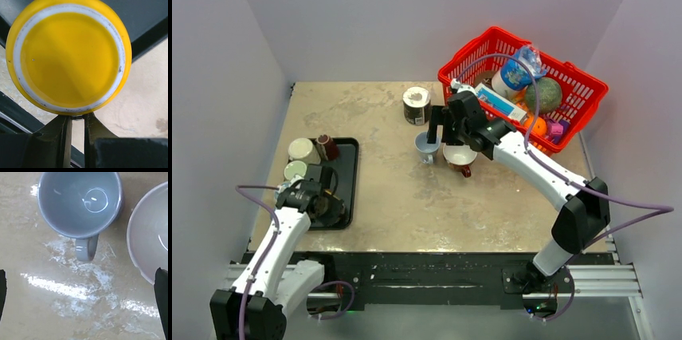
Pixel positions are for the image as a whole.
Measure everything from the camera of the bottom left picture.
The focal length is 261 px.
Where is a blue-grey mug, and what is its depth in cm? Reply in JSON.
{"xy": [80, 200], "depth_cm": 32.2}
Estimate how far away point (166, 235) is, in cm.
31.0
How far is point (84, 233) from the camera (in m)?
0.253
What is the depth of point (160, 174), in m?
0.318
